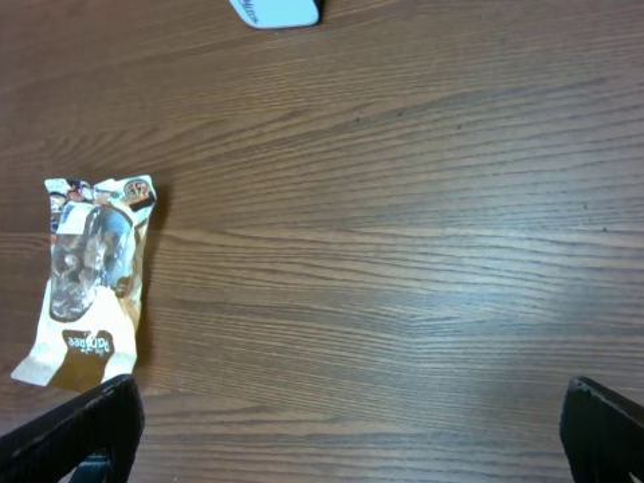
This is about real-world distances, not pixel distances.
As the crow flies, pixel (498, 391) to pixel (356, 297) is 5.4 in.
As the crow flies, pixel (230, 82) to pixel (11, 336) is 16.2 in.
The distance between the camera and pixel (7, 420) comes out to 21.1 in.
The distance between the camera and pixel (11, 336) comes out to 21.8 in.
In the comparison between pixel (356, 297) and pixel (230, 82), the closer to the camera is pixel (356, 297).
